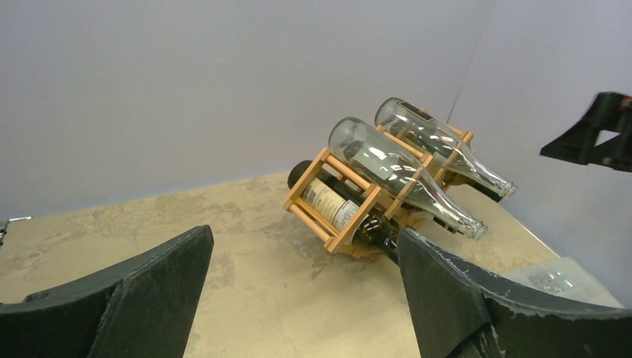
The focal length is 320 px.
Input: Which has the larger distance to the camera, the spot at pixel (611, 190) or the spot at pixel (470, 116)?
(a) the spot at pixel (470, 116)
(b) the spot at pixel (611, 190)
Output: a
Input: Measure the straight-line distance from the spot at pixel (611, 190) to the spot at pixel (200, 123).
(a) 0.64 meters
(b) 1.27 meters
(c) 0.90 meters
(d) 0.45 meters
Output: c
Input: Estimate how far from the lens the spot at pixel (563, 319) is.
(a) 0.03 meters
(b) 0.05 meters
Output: b
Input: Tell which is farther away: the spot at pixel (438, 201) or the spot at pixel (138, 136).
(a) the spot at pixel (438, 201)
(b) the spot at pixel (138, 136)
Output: b
